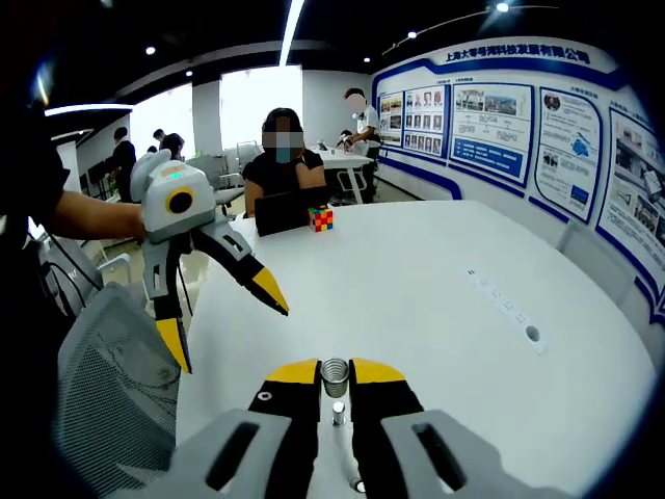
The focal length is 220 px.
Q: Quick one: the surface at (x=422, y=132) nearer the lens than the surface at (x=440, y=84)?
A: no
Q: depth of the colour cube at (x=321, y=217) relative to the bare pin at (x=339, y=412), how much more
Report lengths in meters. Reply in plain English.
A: Something like 0.43 metres.
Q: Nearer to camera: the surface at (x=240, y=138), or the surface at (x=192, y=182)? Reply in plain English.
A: Pretty sure it's the surface at (x=192, y=182).
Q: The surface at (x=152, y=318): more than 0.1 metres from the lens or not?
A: yes
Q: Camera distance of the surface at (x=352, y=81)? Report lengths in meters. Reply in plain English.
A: That's 3.62 metres.
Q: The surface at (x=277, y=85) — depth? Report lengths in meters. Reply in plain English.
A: I'd estimate 3.35 metres.
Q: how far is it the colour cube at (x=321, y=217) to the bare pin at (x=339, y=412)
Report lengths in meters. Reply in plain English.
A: Roughly 0.50 metres in a straight line.
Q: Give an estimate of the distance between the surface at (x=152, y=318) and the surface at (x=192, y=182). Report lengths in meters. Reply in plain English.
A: About 0.25 metres apart.
